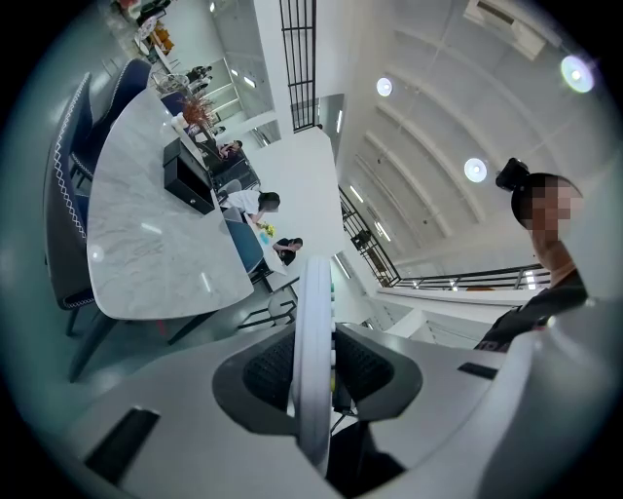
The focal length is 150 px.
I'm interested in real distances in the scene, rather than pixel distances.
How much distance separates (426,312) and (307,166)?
414.7 cm

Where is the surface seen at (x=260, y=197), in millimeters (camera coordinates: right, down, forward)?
(-625, -640, 1618)

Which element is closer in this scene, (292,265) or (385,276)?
(292,265)

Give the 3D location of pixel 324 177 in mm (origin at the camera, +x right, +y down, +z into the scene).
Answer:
(280, -1872, 3491)

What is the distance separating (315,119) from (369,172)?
10.258 feet

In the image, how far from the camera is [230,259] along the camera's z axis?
0.598 metres

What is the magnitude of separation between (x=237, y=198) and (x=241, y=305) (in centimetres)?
145.4

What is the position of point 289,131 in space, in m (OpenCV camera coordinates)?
(-0.729, -3.674, 3.716)

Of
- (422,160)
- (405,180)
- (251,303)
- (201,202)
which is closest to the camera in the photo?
(201,202)

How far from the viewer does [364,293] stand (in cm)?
530.0

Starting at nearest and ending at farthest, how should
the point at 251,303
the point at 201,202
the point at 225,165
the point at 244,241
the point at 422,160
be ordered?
1. the point at 201,202
2. the point at 244,241
3. the point at 251,303
4. the point at 225,165
5. the point at 422,160

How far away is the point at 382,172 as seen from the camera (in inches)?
204.81

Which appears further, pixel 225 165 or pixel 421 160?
pixel 421 160

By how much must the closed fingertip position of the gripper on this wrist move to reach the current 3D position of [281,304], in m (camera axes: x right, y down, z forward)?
(-0.449, 0.681, 1.843)

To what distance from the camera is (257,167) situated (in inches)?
135.42

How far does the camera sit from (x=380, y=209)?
20.320ft

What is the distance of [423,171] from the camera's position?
12.253 ft

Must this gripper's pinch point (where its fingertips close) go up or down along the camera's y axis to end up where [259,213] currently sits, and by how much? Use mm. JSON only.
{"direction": "up", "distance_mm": 500}

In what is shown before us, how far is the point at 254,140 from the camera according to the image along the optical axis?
416.4 cm

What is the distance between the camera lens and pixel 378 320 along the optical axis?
5167mm

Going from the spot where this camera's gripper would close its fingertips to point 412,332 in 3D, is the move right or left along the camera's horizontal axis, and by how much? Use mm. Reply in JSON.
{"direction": "right", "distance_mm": 1673}

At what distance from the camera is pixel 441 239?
4.287 m

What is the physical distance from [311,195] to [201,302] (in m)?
3.425

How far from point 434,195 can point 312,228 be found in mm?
4208

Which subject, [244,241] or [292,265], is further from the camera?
[292,265]

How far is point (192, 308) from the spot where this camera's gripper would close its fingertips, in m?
0.322

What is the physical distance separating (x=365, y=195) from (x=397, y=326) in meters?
5.901
